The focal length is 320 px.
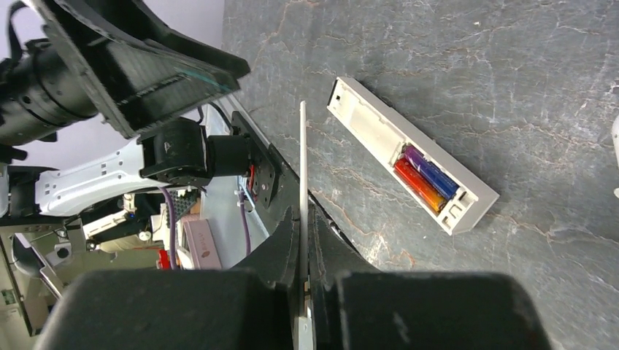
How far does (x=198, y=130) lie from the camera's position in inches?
16.77

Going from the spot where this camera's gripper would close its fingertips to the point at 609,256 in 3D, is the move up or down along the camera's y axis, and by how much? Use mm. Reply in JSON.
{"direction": "down", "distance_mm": 18}

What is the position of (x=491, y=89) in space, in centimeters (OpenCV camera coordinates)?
(10.3, -4.8, 17.5)

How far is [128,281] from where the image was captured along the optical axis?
3.3 cm

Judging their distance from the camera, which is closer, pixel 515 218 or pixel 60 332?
pixel 60 332

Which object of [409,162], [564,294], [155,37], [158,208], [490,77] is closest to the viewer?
[564,294]

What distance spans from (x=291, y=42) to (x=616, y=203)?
328 mm

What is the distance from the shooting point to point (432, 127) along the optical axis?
0.691ft

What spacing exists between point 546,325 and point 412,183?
0.099 m

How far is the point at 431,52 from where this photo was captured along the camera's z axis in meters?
0.207

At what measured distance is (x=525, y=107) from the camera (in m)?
0.161

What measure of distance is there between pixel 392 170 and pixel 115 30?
202 mm

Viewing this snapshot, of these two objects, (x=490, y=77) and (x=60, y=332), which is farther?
(x=490, y=77)

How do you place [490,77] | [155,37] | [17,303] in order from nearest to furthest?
[490,77], [155,37], [17,303]

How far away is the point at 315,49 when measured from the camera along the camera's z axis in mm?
328

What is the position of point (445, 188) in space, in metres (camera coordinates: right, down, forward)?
(0.078, 0.007, 0.179)

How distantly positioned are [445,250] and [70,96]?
0.294m

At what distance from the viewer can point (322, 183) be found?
1.095ft

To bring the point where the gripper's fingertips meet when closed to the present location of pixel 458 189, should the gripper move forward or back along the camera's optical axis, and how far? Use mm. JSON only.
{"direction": "forward", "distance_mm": 23}

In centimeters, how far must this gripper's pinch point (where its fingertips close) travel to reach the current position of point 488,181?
11.1

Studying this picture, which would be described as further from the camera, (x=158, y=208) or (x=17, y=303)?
(x=17, y=303)

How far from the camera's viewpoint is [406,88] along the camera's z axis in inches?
8.94

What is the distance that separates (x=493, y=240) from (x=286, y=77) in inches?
11.57

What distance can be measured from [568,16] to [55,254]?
101.4 cm

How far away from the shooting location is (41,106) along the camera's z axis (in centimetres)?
23.9

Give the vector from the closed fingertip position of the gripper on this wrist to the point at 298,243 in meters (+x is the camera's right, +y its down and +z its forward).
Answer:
(-0.001, 0.003, -0.052)

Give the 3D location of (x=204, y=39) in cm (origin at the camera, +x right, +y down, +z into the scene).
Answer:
(-21.8, -28.5, 65.7)
